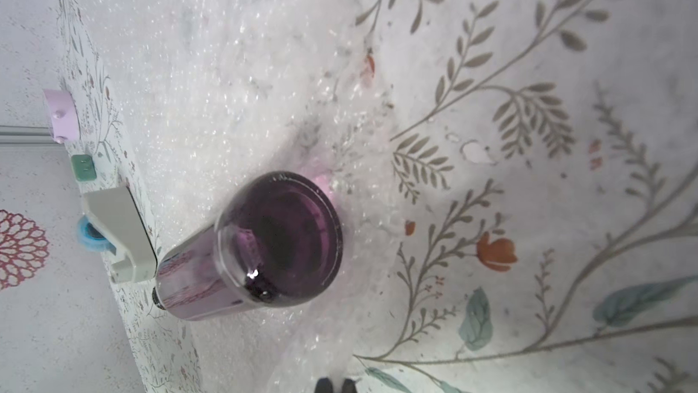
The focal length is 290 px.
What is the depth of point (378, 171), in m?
0.121
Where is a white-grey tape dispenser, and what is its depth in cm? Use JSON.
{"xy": [120, 232], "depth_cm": 35.3}
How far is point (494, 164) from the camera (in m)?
0.092
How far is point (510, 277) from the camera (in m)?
0.096
